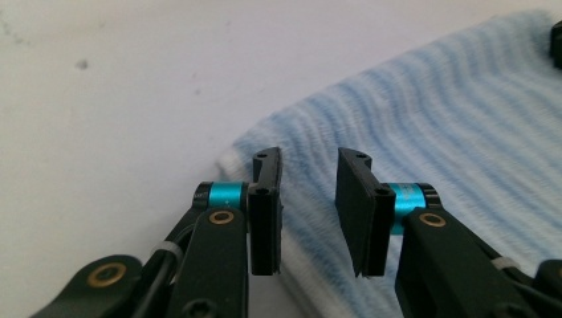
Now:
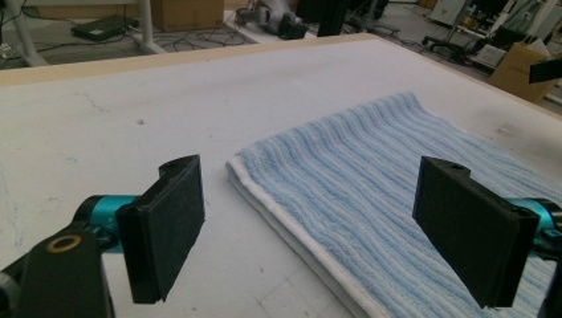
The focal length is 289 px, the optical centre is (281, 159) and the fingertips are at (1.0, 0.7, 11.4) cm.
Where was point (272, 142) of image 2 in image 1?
[303, 115]
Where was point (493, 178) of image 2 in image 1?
out of view
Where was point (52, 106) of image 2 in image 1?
out of view
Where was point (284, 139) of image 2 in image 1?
[325, 108]
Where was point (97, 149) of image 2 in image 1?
[0, 115]
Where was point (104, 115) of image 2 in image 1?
[21, 52]
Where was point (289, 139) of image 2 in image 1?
[335, 108]
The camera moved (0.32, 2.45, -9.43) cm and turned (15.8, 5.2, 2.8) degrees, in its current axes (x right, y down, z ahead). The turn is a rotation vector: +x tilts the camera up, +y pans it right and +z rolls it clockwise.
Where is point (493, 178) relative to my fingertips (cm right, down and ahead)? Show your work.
Same point in image 1: out of view, so can't triangulate
Depth by eye ≈ 27.3 cm
Right of the camera ≈ 20.3 cm
Down from the camera ≈ 1.8 cm
From the fingertips = (right, down, depth) - fingertips = (20.3, 1.8, 27.3) - (1.0, 0.7, 11.4) = (19.3, 1.1, 15.9) cm
Is that point where the fingertips would close? no
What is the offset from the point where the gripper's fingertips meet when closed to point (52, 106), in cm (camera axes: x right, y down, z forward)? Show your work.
Same point in image 1: out of view, so can't triangulate
Depth by eye ≈ 23.1 cm
Right of the camera ≈ -18.5 cm
Down from the camera ≈ -4.2 cm
From the fingertips = (right, down, depth) - fingertips = (-18.5, -4.2, 23.1) - (1.0, 0.7, 11.4) = (-19.5, -4.9, 11.7) cm
Is that point where the fingertips would close? no
